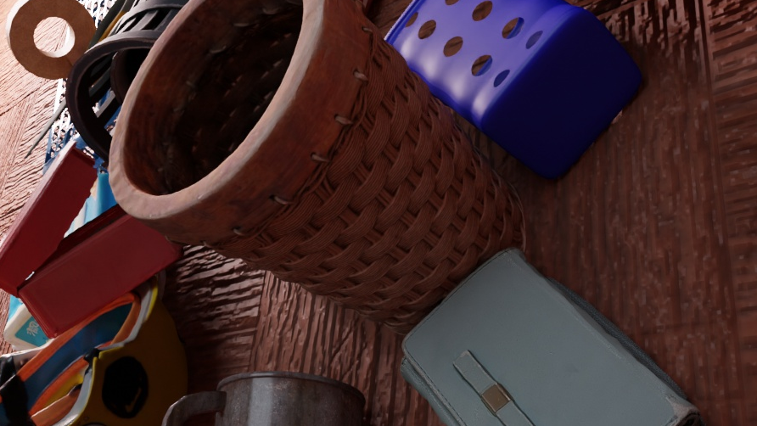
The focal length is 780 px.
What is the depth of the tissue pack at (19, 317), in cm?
80.4
